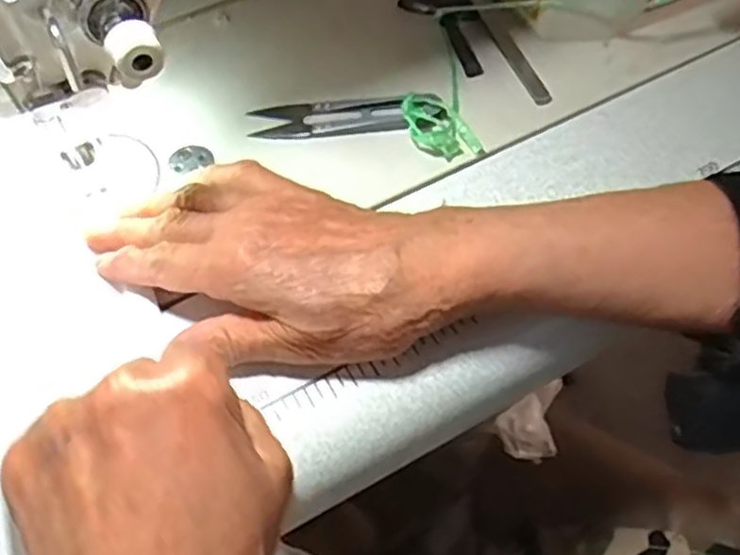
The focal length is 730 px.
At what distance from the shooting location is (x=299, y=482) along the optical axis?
0.30 metres

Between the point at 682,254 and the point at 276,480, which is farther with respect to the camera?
the point at 682,254

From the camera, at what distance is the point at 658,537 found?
0.47m

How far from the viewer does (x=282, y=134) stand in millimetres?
381

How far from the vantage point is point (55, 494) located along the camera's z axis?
0.21m

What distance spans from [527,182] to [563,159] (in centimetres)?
2.3

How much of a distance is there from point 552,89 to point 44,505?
31.1 centimetres

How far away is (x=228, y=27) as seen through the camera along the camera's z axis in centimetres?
42.4

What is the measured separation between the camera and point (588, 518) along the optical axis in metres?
0.51

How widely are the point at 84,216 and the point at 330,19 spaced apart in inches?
7.29

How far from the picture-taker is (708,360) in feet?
1.02

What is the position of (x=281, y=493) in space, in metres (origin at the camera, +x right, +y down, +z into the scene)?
(-0.029, 0.071, 0.239)

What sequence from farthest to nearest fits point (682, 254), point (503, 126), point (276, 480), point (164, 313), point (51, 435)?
point (503, 126) > point (164, 313) > point (682, 254) > point (276, 480) > point (51, 435)

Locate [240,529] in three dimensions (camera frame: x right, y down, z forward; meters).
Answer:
(-0.039, 0.075, 0.219)

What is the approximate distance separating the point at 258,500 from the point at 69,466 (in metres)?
0.06

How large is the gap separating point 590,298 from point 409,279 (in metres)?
0.07

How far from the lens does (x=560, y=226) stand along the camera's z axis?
0.962ft

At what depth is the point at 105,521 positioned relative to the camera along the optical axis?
20.7 centimetres

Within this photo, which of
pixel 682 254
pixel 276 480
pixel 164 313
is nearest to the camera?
pixel 276 480

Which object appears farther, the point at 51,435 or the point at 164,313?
the point at 164,313

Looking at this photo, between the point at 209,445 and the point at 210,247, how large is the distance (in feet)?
0.33

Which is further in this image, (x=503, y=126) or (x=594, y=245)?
(x=503, y=126)

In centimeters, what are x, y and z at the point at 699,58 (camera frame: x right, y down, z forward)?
(18.0, -11.9, 39.8)
